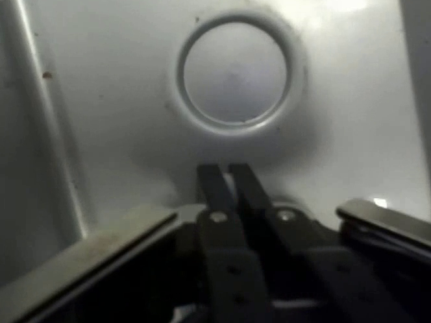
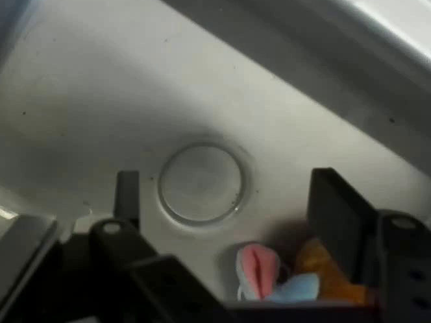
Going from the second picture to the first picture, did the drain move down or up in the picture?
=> Up
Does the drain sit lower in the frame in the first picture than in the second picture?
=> No
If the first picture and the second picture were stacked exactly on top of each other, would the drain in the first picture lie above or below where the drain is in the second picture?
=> Above
